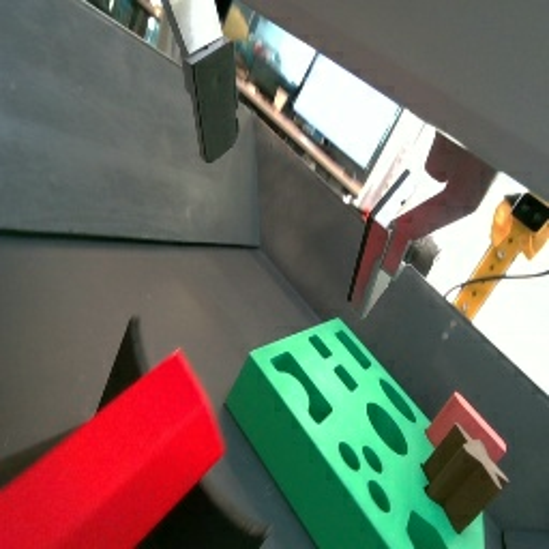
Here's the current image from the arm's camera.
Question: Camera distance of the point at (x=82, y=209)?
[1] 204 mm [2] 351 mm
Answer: 2

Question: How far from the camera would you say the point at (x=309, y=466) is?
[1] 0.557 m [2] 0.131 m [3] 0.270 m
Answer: 3

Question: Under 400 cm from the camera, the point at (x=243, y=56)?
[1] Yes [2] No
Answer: 1

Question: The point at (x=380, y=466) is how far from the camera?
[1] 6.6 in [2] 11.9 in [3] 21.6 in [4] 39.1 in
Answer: 2

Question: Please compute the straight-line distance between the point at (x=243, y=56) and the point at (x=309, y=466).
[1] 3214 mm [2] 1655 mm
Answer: 1

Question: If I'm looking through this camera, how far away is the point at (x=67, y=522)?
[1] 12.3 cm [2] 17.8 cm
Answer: 1

